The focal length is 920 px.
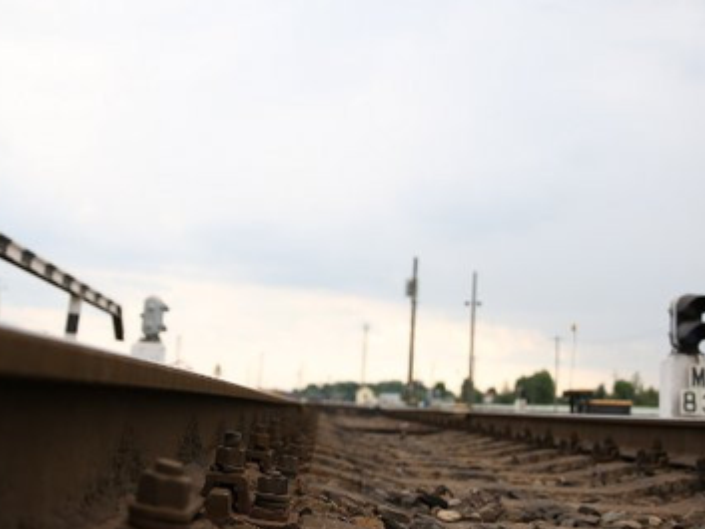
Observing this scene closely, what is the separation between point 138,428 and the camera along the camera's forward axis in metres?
2.68

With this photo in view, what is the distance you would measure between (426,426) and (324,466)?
48.1 ft

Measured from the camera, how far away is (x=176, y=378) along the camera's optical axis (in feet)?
10.2

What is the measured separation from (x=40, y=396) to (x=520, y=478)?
264 inches

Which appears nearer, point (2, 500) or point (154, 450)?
point (2, 500)

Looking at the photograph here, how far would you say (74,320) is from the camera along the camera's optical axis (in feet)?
35.6

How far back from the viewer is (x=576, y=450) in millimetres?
10352

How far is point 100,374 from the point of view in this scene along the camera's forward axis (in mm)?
2021

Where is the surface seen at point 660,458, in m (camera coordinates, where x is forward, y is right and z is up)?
(8.01, 2.65, -1.68)

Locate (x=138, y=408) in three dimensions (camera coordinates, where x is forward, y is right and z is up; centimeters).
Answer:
(270, -64, -43)

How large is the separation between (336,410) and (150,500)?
3299cm

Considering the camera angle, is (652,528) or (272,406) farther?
(272,406)

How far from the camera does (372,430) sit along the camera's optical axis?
20115 millimetres

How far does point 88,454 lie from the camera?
214cm

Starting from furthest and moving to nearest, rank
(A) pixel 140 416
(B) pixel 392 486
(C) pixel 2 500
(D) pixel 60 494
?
(B) pixel 392 486, (A) pixel 140 416, (D) pixel 60 494, (C) pixel 2 500

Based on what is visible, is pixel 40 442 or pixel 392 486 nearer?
pixel 40 442

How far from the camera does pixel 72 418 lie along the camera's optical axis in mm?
2014

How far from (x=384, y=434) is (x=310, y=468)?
12.9 metres

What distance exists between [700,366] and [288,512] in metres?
10.6

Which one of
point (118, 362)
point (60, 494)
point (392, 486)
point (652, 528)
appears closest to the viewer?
point (60, 494)

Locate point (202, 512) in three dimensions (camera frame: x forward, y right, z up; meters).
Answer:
(2.76, -0.46, -0.75)

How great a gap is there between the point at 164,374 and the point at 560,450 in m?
8.51

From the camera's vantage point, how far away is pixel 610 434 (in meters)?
10.1
